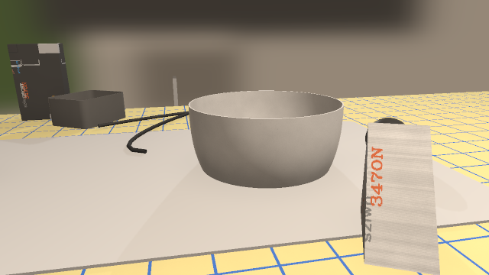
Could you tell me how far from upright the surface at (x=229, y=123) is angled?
0 degrees

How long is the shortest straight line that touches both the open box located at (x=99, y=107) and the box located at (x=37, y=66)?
13 mm

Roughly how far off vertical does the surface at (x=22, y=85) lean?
0 degrees

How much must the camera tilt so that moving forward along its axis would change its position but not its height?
16 degrees

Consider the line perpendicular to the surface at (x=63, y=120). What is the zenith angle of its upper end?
90 degrees

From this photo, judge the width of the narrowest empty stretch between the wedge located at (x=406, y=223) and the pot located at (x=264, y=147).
54 mm

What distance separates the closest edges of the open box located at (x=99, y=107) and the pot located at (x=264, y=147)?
243 mm

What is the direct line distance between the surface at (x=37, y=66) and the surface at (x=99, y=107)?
144 mm

